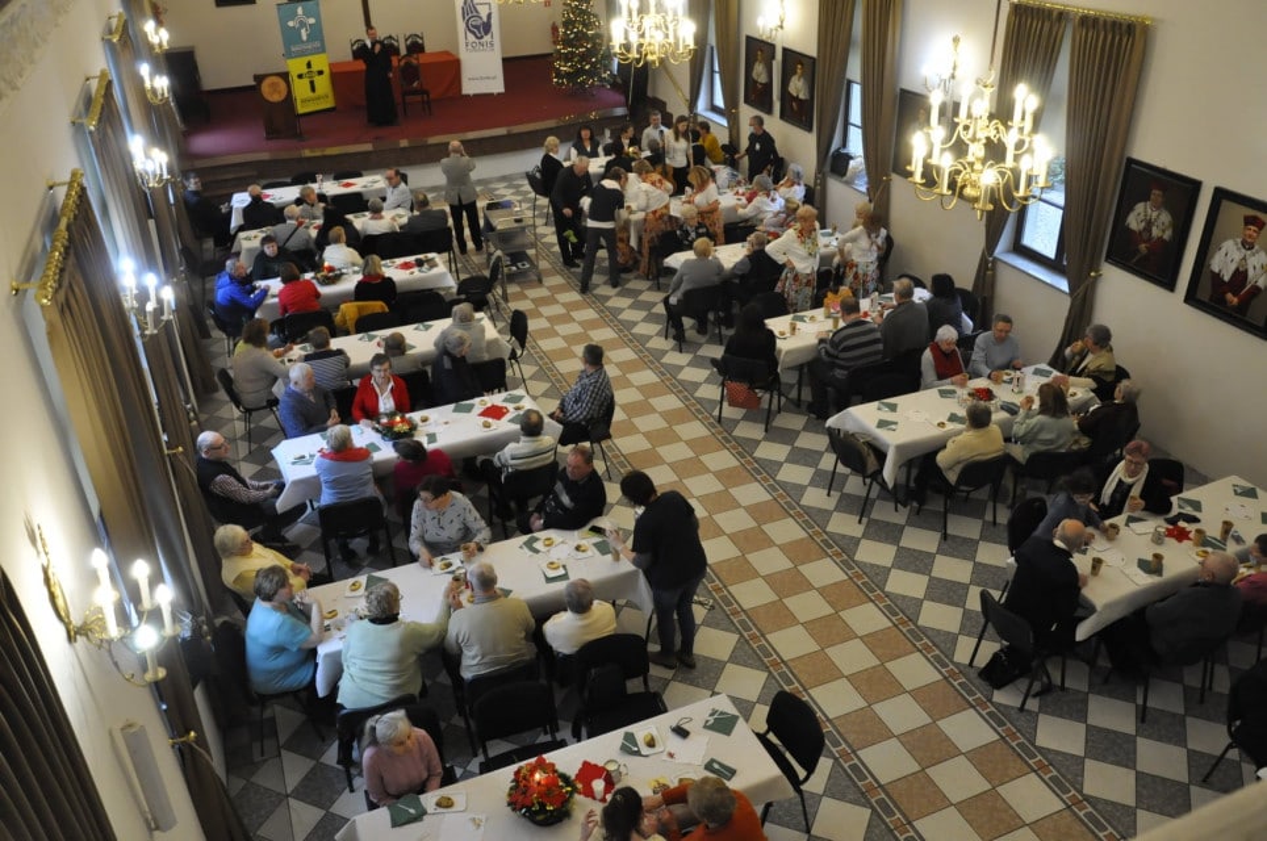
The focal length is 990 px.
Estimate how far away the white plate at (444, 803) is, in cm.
539.8
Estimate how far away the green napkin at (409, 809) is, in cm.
535.2
